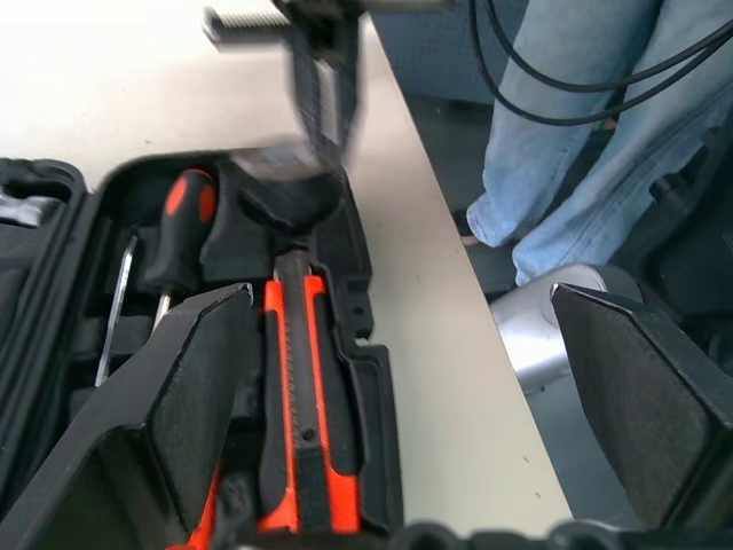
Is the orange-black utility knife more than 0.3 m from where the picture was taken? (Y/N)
N.
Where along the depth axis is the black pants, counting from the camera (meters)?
Black pants not visible.
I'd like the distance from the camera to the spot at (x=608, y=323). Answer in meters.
0.082 m.
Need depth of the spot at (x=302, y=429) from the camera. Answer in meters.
0.164 m.
